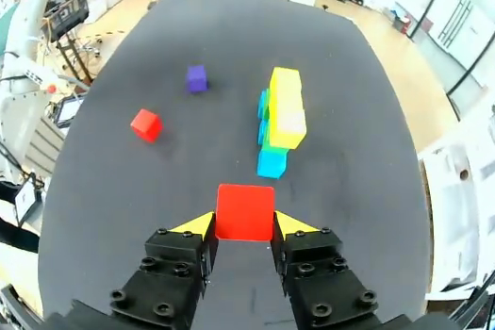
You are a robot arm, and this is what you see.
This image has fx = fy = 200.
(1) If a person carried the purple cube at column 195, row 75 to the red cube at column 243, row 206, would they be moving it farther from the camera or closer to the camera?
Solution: closer
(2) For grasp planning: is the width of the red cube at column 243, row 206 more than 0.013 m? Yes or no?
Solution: yes
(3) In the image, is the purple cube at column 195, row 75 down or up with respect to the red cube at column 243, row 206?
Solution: up
